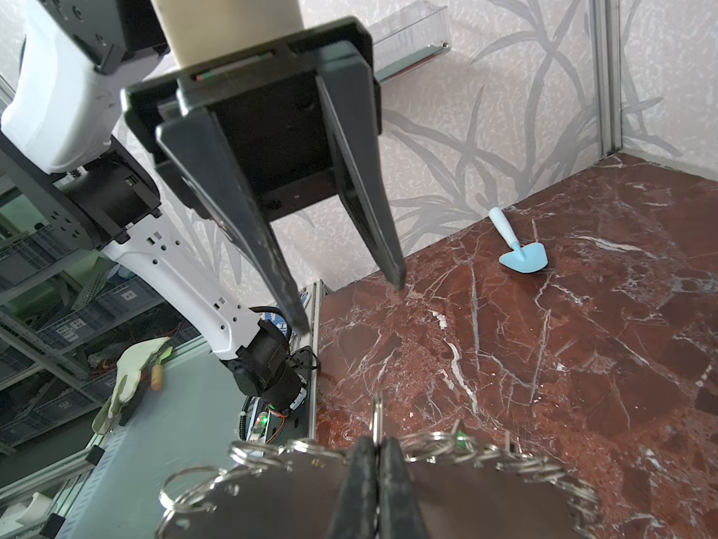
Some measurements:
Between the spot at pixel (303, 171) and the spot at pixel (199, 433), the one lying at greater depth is the spot at pixel (199, 433).
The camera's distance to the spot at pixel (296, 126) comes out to 0.141 m.
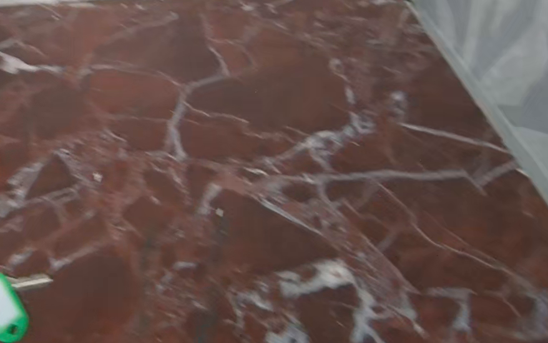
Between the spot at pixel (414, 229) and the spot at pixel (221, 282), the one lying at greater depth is the spot at pixel (414, 229).
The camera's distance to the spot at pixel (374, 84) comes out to 0.439 m.
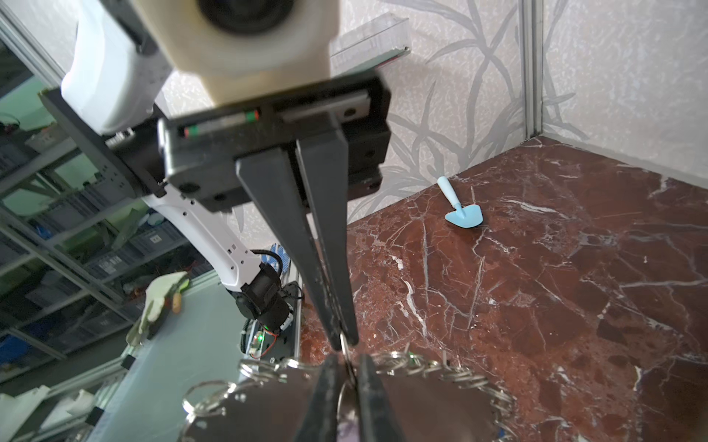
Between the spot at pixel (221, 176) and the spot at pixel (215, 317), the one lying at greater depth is the spot at pixel (215, 317).
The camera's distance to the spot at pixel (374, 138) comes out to 0.127 m.
